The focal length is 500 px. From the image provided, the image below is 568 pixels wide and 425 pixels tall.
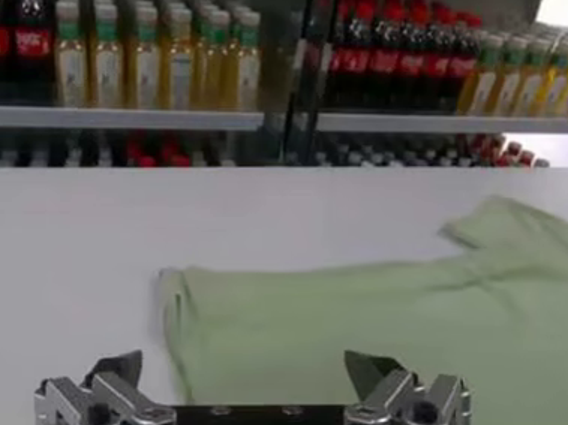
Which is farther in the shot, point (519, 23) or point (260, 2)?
point (519, 23)

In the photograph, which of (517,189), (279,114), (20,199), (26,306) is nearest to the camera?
(26,306)

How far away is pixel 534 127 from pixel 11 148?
4.352ft

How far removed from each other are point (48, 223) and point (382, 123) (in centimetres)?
93.2

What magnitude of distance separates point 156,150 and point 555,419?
0.968 m

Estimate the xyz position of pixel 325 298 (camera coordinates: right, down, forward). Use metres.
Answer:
(0.033, 0.071, 0.413)

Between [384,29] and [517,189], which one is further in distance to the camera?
[384,29]

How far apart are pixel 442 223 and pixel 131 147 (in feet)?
2.471

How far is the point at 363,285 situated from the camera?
17.33 inches

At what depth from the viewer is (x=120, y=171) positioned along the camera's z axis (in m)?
0.556

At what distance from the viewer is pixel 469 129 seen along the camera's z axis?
4.419 ft

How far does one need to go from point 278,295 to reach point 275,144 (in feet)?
2.329

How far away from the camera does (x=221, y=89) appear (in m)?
1.065

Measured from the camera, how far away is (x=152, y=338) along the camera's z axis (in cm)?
33.1

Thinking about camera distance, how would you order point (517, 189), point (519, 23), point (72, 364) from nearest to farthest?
point (72, 364)
point (517, 189)
point (519, 23)

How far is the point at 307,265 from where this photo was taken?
0.454 m

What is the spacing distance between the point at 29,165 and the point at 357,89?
766mm

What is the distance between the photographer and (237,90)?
1.071 m

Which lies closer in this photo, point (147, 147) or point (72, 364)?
point (72, 364)

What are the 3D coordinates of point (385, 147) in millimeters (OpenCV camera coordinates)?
(287, -186, 1496)

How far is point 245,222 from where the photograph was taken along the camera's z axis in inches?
19.84

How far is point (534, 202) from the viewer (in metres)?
0.686

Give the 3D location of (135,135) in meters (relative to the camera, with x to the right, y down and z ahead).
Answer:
(-0.349, -0.181, 1.136)
